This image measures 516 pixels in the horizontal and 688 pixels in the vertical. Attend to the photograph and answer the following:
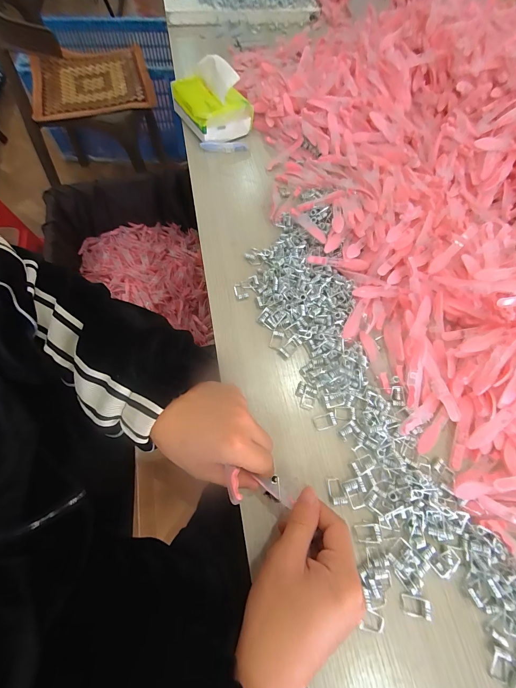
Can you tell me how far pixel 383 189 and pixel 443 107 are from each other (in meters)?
0.209

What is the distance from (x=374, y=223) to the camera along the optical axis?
39.3 centimetres

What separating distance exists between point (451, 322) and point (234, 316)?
26.3 centimetres

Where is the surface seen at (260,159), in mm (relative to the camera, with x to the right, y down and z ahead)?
(3, -303, 485)

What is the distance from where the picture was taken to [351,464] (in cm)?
30.5

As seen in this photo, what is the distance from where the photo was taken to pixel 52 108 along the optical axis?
0.977 m

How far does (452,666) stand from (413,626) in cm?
3.8

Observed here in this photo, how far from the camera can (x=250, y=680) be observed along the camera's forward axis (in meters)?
0.185

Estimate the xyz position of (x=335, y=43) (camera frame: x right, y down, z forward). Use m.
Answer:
(0.137, -0.537, 0.528)

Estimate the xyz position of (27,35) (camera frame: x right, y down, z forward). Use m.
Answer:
(-0.642, -0.858, 0.790)

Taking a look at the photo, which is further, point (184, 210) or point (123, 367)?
point (184, 210)

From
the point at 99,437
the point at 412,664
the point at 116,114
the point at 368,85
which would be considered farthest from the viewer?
the point at 116,114

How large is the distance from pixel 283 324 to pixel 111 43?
1.905 metres

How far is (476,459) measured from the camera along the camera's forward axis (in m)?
0.310

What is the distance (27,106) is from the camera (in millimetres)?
949

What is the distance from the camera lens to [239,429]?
0.792 feet

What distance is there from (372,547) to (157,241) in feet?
3.522

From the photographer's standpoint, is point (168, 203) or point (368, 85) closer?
point (368, 85)

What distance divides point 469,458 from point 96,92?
1482 mm

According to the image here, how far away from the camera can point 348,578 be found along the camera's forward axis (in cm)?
20.8

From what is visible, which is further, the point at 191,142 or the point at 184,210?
the point at 184,210

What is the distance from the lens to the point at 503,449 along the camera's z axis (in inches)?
12.36

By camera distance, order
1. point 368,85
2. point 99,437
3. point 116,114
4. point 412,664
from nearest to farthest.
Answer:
point 412,664 → point 99,437 → point 368,85 → point 116,114
